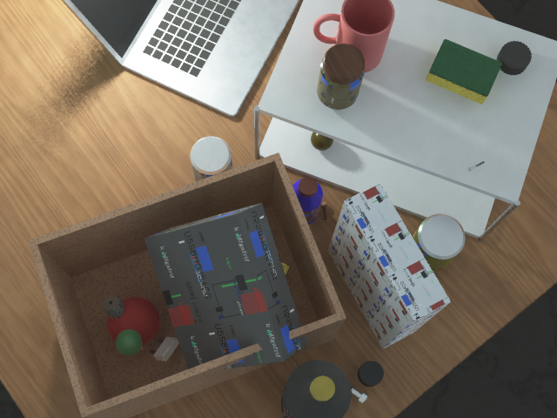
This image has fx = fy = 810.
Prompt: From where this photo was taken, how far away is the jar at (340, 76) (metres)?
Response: 1.14 m

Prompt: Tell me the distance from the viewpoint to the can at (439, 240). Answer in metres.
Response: 1.27 m

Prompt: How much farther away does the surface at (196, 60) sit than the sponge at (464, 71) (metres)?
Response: 0.25 m

